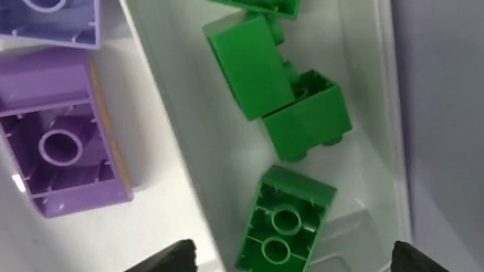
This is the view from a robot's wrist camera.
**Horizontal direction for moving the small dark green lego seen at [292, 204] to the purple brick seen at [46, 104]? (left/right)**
left

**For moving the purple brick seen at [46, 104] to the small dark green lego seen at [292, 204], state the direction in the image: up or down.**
down

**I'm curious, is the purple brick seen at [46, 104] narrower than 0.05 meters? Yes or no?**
yes

